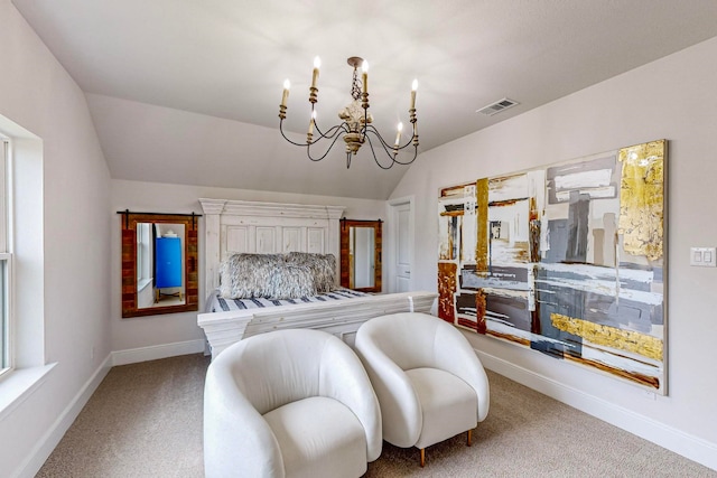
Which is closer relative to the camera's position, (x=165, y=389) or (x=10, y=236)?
(x=10, y=236)

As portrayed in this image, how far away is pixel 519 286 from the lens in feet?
9.80

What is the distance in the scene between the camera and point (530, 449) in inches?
80.3

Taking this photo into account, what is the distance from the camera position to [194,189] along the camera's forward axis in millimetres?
3801

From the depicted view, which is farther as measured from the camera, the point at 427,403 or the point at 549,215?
the point at 549,215

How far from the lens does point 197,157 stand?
3469mm

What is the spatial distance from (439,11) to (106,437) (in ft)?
11.2

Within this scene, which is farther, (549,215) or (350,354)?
(549,215)

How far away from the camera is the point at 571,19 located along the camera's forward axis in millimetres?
1740

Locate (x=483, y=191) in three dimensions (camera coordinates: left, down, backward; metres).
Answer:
(-1.35, -0.51, -3.35)

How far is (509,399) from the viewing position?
107 inches

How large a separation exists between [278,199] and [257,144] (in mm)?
940

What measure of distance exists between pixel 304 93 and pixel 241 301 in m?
2.12

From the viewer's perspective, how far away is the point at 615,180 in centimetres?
233

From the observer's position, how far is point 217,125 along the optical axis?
3.20m

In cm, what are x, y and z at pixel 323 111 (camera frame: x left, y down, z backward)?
(33, -121, -294)

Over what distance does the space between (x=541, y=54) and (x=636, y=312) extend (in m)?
1.92

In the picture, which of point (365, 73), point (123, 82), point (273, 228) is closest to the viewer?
point (365, 73)

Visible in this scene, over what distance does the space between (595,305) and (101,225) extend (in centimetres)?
449

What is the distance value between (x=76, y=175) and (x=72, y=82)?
0.70m

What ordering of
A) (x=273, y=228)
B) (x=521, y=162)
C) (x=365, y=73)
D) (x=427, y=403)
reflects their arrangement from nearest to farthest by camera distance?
(x=365, y=73)
(x=427, y=403)
(x=521, y=162)
(x=273, y=228)

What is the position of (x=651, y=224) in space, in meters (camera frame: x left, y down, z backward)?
(-2.02, -0.10, -2.14)

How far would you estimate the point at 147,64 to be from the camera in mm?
2199
